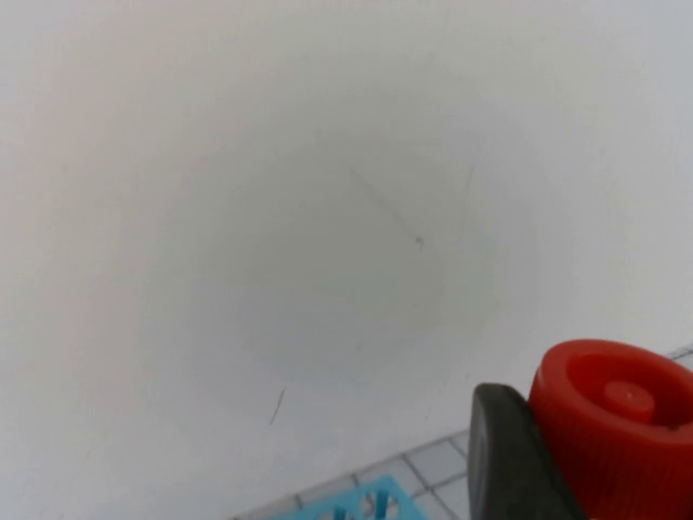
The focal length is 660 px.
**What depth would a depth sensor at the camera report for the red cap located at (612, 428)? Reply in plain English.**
About 9.3 cm.

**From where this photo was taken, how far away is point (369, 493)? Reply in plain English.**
Roughly 43.1 cm from the viewpoint.

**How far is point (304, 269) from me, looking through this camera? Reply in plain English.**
I'd estimate 44.4 cm.

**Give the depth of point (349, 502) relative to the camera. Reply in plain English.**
Point (349, 502) sits about 41.6 cm away.

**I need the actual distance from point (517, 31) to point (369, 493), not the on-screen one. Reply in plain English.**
My estimate is 32.3 cm.

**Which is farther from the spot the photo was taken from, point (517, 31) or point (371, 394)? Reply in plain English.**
I think point (371, 394).

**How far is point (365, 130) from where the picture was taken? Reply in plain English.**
42.3 cm, roughly.

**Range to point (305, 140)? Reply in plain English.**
Looks like 40.6 cm.

